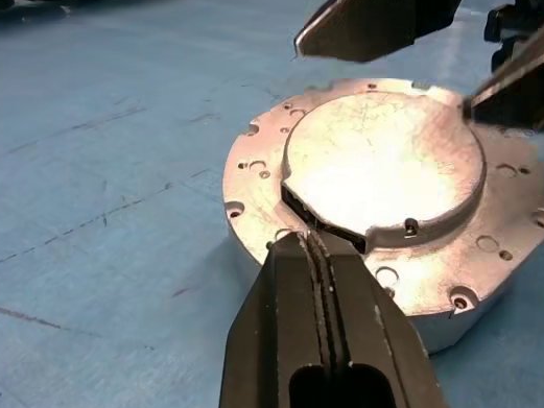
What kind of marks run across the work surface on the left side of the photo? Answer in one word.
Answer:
Scratches
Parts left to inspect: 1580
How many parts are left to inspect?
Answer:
1580 parts
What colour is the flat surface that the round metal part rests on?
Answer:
Blue
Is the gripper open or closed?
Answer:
It is open
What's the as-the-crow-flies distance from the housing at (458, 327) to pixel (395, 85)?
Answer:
9.3 cm.
